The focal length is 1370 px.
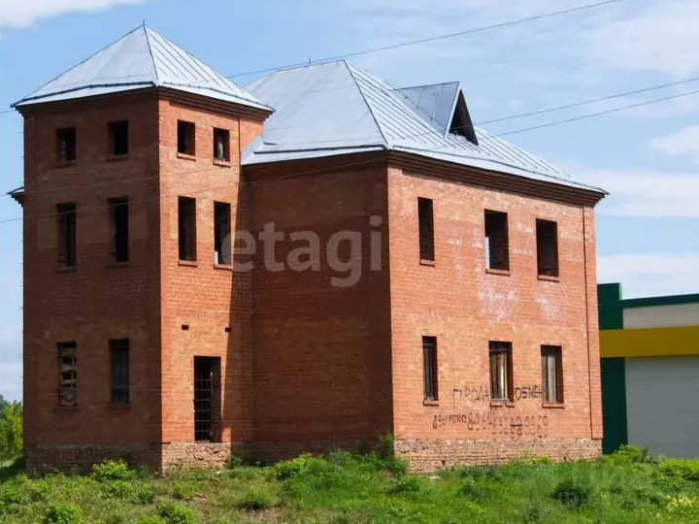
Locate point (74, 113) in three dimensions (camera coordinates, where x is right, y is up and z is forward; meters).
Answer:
(-6.36, 3.45, 31.47)

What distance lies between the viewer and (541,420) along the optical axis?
115 feet

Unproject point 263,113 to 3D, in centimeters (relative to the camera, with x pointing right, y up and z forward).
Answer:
(-208, 362, 3318)

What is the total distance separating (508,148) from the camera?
36.9 metres

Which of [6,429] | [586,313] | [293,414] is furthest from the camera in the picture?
[6,429]

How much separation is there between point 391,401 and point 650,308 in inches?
742

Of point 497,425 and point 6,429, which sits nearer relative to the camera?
point 497,425

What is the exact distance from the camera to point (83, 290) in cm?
3108

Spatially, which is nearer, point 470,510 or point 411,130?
point 470,510

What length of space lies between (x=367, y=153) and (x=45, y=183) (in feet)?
24.8

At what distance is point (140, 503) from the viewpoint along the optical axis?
27.3 meters

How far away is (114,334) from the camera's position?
100 feet

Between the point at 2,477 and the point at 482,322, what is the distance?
12.0 m

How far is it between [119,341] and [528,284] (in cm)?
1091

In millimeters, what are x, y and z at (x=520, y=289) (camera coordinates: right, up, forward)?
(4362, -703, 35118)

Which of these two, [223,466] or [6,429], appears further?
[6,429]

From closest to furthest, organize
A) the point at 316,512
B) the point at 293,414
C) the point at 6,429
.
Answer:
the point at 316,512, the point at 293,414, the point at 6,429

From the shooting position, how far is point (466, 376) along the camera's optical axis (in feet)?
108

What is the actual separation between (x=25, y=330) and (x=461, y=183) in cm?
1102

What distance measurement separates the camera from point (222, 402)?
3128 cm

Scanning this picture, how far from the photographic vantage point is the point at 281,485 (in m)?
28.6

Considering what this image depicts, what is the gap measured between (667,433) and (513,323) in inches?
538

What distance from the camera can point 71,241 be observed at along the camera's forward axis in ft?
105
